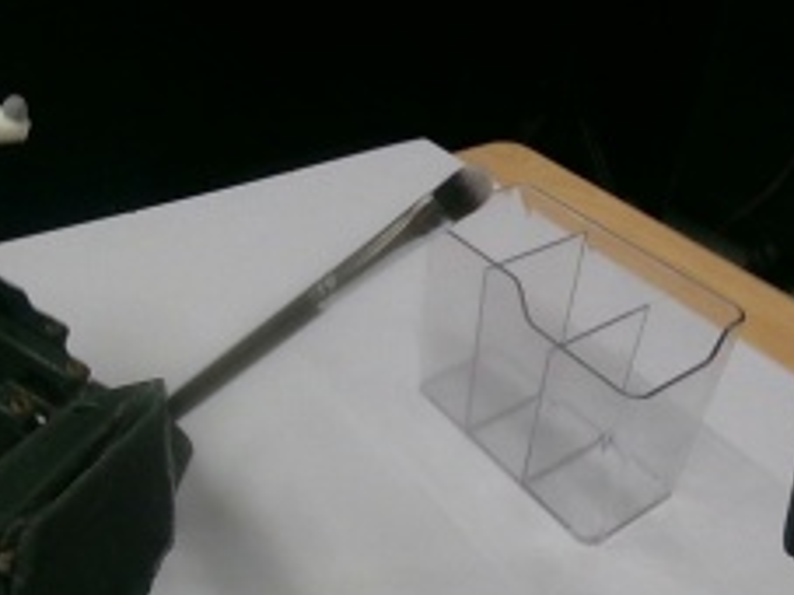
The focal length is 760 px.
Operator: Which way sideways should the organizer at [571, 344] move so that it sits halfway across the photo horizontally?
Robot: Left
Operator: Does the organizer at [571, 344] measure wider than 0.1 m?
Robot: Yes
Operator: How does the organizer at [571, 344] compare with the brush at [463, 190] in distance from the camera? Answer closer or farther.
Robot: Farther
